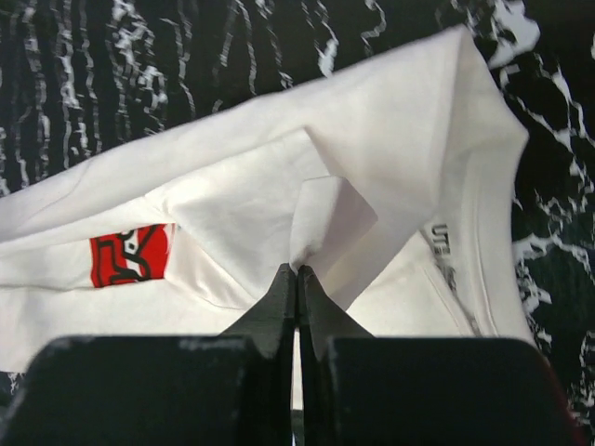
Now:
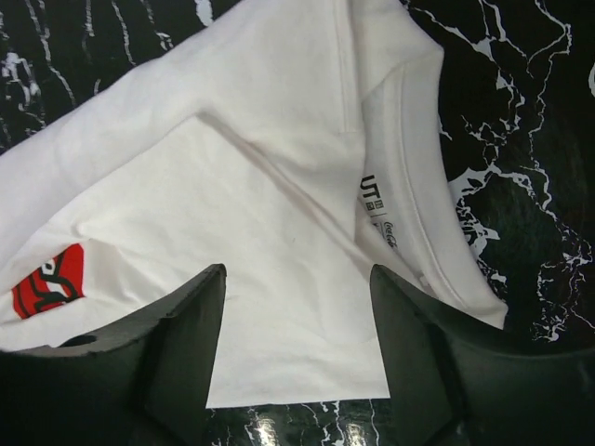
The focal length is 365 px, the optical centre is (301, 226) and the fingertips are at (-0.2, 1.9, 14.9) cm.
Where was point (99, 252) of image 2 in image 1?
[183, 241]
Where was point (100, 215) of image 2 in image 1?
[191, 200]
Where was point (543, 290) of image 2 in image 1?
[585, 357]
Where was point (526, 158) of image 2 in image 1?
[587, 235]
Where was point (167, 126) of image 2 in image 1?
[271, 144]
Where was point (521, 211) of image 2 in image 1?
[575, 281]
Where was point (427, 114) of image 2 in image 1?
[503, 183]
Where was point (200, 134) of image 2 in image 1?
[298, 156]
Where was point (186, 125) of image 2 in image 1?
[288, 147]
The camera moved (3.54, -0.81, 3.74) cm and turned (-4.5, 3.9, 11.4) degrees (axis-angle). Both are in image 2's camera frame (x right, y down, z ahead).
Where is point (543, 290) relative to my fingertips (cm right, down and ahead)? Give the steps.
Match in image 1: (585, 357)
Lens distortion: small
With the camera's turn undone = (585, 357) rotated by (4.5, -3.9, -11.4) degrees = (558, 268)
Parallax in y = 268 - 290 = -22 px
Pixels from centre = 268 - 226 = 42 px
Depth = (focal length * move down - pixels from centre * move ahead) / parallax = (365 * (-0.81) - 42 * 3.74) / (-22) = (-295.65 - 157.08) / (-22) = -452.73 / (-22) = 20.6 cm
Right of the camera = (x - centre x) * depth / focal length = (543 - 301) * 20.6 / 365 = 13.7 cm
Down from the camera = (y - centre y) * depth / focal length = (290 - 226) * 20.6 / 365 = 3.6 cm
From the fingertips = (right, down, depth) - fingertips = (13.7, 3.6, 20.6) - (-0.2, 1.9, 14.9) = (13.9, 1.7, 5.7) cm
Would the fingertips close on that exact spot? no
